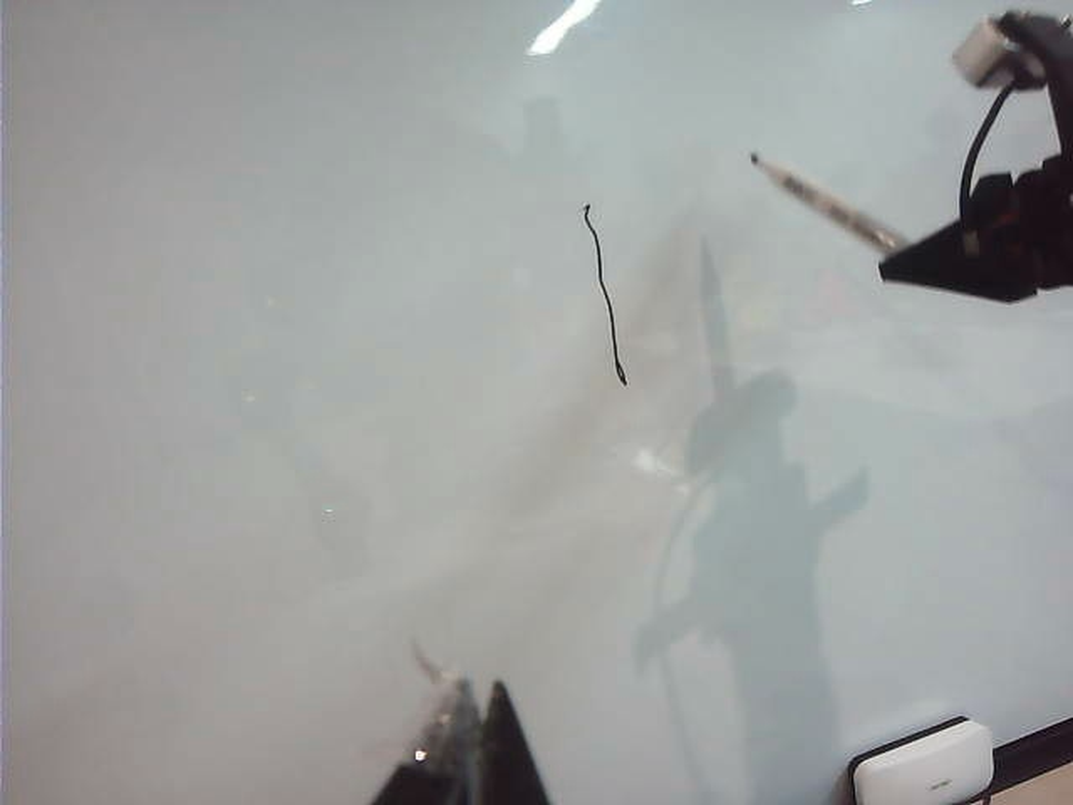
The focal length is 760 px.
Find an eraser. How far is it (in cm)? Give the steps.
Position in the image: (921, 763)
Opposite edges: (852, 760), (993, 760)
Size in the image = 993 − 852 = 141 px
Real size ≈ 12.5 cm
Depth = focal length × real size ÷ size in the image = 760 × 12.5 ÷ 141 = 67.4 cm
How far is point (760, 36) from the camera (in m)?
0.538
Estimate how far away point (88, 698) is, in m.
0.487
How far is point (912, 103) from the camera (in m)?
0.575
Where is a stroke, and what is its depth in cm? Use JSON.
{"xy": [602, 296], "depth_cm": 53.6}
